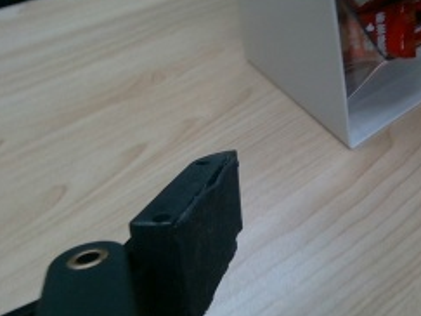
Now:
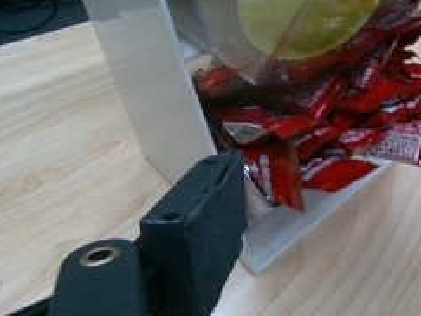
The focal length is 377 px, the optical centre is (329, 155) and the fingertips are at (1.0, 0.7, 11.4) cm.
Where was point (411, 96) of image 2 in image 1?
out of view
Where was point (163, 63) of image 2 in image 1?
out of view
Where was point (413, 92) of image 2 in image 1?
out of view
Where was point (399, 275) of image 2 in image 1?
out of view
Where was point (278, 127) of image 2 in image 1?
out of view
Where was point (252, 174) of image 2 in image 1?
[367, 33]
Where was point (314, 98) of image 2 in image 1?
out of view
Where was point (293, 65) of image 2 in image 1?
out of view
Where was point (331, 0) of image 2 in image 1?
out of view
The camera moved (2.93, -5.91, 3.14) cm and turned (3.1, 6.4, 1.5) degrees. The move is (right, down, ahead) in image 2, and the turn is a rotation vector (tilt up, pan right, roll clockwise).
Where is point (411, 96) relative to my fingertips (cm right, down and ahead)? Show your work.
In image 1: out of view, so can't triangulate
Depth by eye ≈ 19.6 cm
Right of the camera = (x - centre x) × depth / focal length = (411 - 329) × 19.6 / 377 = 4.3 cm
Down from the camera = (y - centre y) × depth / focal length = (96 - 155) × 19.6 / 377 = -3.1 cm
Offset = (right, down, depth) - fingertips = (4.3, -3.1, 19.6) - (1.0, 0.7, 11.4) = (3.3, -3.8, 8.2) cm
Between the fingers? no
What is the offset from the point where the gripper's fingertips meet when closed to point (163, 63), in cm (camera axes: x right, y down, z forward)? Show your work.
In image 1: out of view, so can't triangulate
Depth by eye ≈ 15.0 cm
Right of the camera = (x - centre x) × depth / focal length = (163 - 329) × 15.0 / 377 = -6.6 cm
Down from the camera = (y - centre y) × depth / focal length = (63 - 155) × 15.0 / 377 = -3.7 cm
Offset = (right, down, depth) - fingertips = (-6.6, -3.7, 15.0) - (1.0, 0.7, 11.4) = (-7.6, -4.4, 3.6) cm
Between the fingers? no
